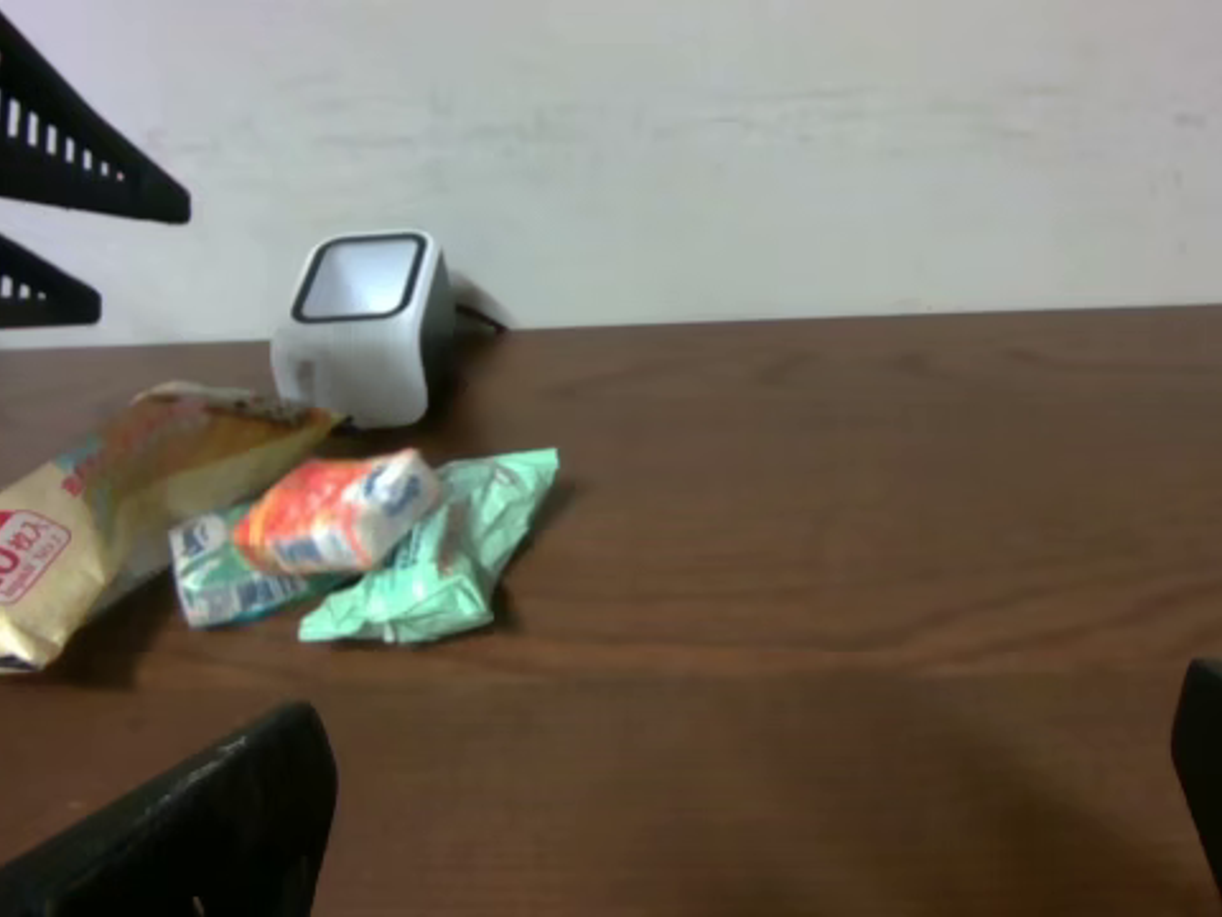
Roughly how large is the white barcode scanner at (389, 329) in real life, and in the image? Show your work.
Actual size ~ 10.2 cm
Edge pixels: (278, 329), (454, 329)
Size in the image = 454 - 278 = 176 px
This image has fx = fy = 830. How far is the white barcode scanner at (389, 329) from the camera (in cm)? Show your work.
Distance = focal length * actual size / size in the image = 830 * 10.2 / 176 = 48.1 cm
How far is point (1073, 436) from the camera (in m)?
0.45
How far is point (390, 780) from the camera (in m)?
0.28
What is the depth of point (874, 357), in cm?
54.3
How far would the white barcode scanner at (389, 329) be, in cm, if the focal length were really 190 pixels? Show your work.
Distance = focal length * actual size / size in the image = 190 * 10.2 / 176 = 11.0 cm
